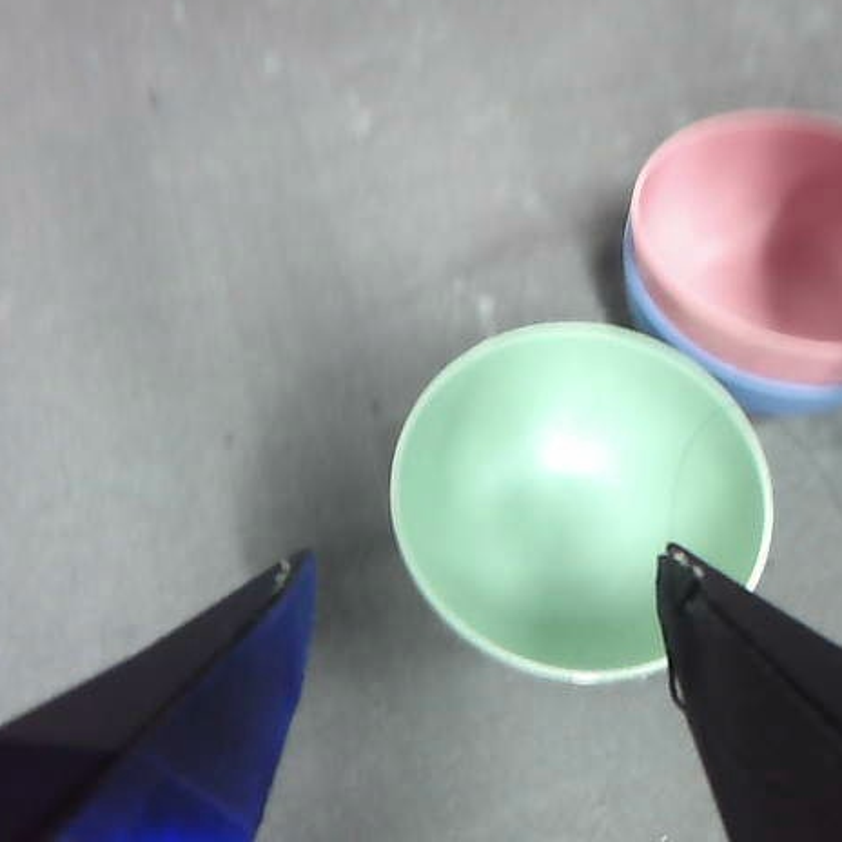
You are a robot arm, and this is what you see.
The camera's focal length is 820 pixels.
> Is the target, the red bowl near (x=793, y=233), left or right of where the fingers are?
Hmm, right.
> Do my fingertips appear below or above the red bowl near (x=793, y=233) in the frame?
The fingertips appear below the red bowl near (x=793, y=233) in the frame.
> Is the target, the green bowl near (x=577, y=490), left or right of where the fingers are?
Hmm, right.
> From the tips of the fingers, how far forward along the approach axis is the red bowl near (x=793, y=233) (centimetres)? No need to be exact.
Looks like 33 cm.
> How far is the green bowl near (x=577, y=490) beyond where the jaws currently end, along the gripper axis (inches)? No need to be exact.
Still 9 in.
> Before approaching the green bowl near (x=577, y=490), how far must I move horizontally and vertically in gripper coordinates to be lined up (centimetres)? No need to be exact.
It's 4 cm right and 10 cm down.
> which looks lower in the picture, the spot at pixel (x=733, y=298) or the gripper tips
In the picture, the gripper tips appear lower than the spot at pixel (x=733, y=298).
